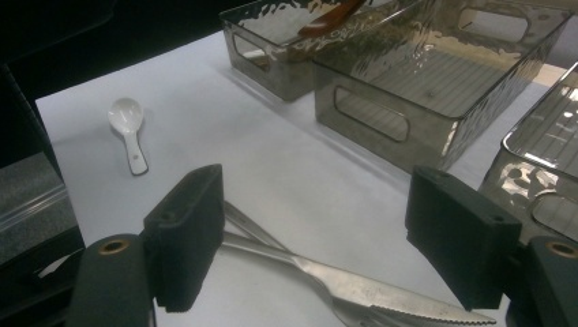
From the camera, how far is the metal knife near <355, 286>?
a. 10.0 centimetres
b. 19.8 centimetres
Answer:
b
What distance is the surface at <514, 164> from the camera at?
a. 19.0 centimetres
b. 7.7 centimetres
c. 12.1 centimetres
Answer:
a
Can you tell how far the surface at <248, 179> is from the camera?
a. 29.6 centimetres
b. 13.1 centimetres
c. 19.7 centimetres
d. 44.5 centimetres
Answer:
a
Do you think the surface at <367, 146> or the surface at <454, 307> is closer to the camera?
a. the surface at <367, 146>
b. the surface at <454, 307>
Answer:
b
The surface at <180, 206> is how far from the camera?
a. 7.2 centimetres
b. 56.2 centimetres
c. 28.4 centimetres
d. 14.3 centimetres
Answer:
a
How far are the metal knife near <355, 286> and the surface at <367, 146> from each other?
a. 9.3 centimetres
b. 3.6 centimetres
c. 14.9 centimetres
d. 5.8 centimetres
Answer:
c
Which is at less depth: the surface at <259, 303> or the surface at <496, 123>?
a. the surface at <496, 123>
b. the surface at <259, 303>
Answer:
b
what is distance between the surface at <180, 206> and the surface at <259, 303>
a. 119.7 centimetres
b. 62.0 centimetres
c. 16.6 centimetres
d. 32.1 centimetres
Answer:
c
